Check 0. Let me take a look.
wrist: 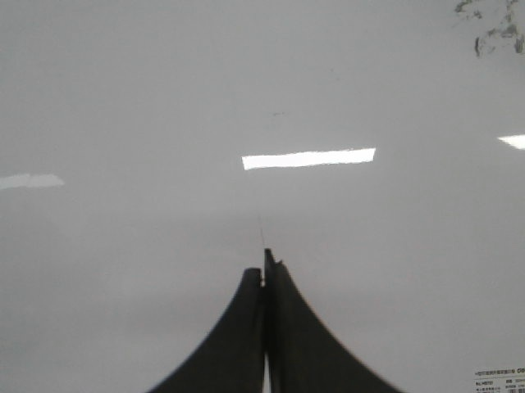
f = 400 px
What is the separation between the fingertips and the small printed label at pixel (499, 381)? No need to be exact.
roughly 28 centimetres
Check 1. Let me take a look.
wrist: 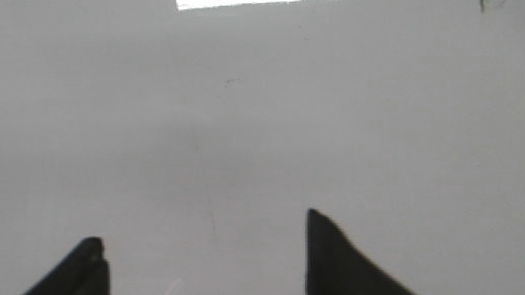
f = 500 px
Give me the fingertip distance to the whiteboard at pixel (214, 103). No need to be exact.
It's 21 centimetres.
